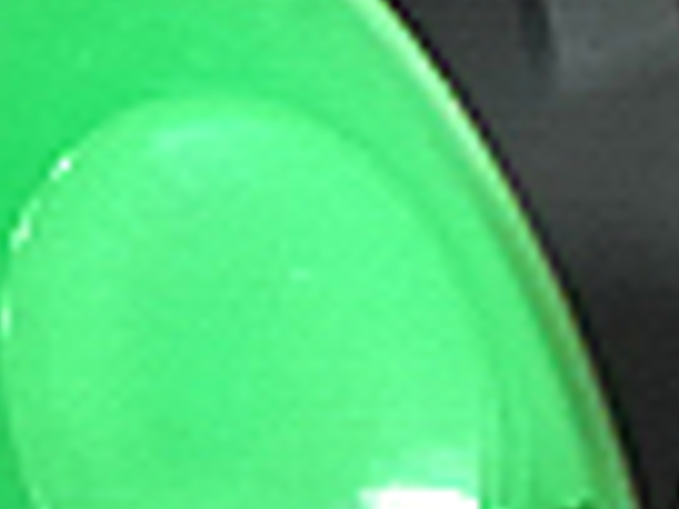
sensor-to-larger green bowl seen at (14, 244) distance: 192 mm
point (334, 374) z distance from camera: 164 mm
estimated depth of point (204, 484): 175 mm
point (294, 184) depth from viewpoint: 165 mm
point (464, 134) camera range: 118 mm
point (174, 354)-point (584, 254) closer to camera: Point (174, 354)
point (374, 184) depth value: 157 mm
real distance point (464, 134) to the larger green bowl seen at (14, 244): 112 mm
